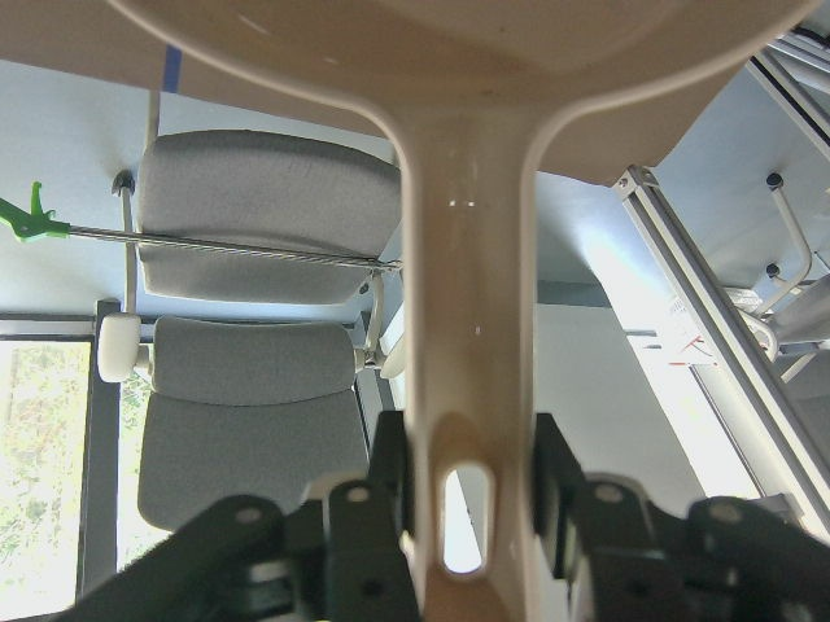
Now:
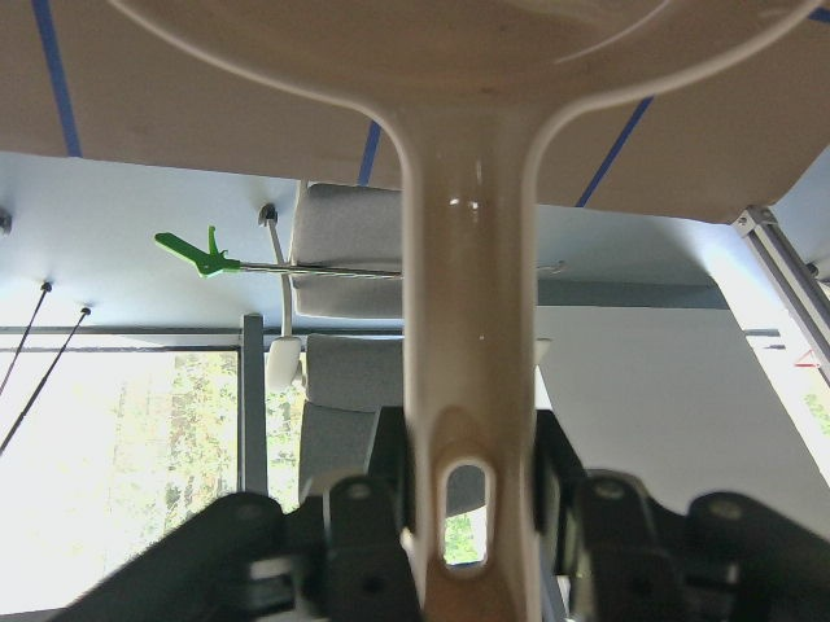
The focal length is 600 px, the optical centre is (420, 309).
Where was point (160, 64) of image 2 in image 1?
out of view
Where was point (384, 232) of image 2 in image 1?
[247, 199]
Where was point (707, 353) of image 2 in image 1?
[590, 349]
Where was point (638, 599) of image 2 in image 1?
on the gripper
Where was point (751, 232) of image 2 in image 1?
[632, 194]
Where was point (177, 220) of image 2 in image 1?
[9, 184]
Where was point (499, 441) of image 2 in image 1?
moved
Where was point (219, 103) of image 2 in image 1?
out of view
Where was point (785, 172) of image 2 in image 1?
[667, 127]
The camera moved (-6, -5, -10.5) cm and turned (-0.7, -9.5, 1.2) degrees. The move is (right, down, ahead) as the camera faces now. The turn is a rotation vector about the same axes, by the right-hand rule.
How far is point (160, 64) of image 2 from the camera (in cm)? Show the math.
Same point in image 1: out of view, so can't triangulate
Estimated depth ≈ 44.2 cm
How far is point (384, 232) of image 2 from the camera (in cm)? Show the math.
Same point in image 1: (247, 199)
Lens distortion: small
Without the rotation = (247, 199) rotated by (0.7, 9.5, -1.2) degrees = (348, 198)
Shift in x = 348 - 384 = -36 px
Pixels from centre = 348 - 420 = -72 px
Depth = (focal length · move right - pixels from centre · move ahead) / shift = (600 · (-6) - (-72) · (-10.5)) / (-36) = (-3600 - 756) / (-36) = -4356 / (-36) = 121.0 cm
